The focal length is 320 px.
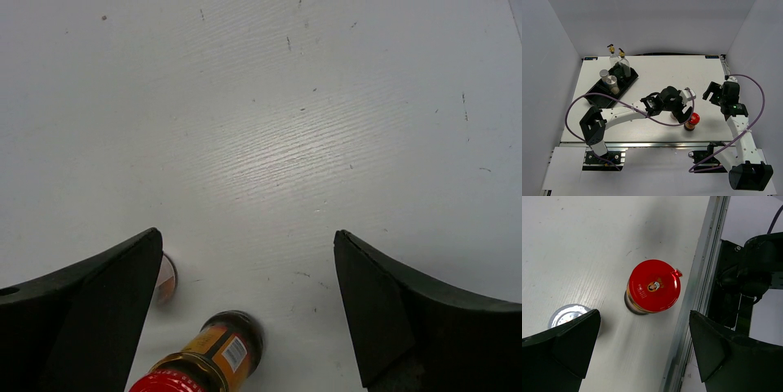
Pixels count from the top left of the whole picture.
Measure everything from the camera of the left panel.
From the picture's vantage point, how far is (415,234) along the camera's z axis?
0.941 ft

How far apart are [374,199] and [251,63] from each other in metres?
0.184

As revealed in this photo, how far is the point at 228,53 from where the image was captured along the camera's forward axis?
1.096 feet

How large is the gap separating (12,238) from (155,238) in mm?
390

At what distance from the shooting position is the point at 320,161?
30.9 centimetres

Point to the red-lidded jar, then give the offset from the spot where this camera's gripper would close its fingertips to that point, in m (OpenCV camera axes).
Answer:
[204,363], offset (-0.034, 0.099, 0.077)

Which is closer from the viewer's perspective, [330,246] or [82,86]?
[330,246]

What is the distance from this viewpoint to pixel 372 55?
29.7cm

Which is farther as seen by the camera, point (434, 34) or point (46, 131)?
point (46, 131)

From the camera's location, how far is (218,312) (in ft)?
1.104

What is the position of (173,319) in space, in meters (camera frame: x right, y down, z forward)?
(-0.096, 0.131, 0.350)

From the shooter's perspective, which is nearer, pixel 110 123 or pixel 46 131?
pixel 110 123

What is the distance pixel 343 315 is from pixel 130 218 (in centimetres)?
25.1

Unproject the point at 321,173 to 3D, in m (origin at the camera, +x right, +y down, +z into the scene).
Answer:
(0.058, -0.026, 0.309)

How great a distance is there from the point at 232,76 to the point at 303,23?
0.087 m

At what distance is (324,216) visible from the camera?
30.8cm

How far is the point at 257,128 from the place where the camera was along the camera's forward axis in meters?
0.326

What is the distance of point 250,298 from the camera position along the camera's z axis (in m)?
0.327
